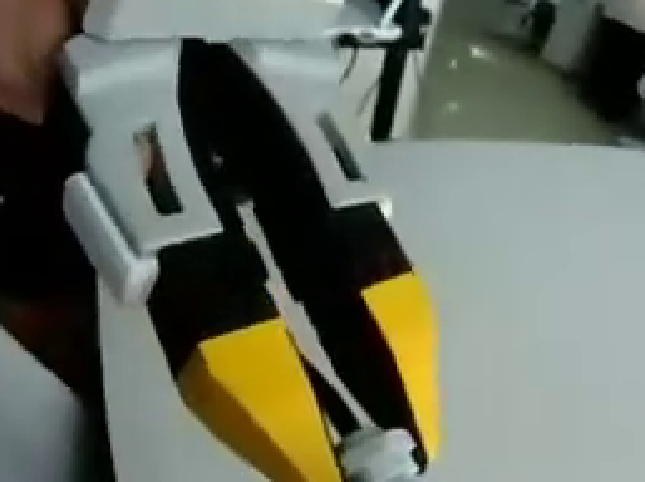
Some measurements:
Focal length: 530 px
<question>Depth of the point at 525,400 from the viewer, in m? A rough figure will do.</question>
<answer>Somewhere near 0.37 m.</answer>
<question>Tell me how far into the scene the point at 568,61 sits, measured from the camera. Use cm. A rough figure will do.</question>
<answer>I'd estimate 345 cm.</answer>
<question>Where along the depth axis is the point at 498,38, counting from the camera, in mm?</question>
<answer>About 3914 mm.</answer>
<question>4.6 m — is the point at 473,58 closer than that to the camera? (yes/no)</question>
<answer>yes</answer>
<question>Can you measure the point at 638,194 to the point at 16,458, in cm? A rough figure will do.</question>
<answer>~82 cm</answer>
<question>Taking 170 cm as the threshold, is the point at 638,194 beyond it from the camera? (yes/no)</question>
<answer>no</answer>
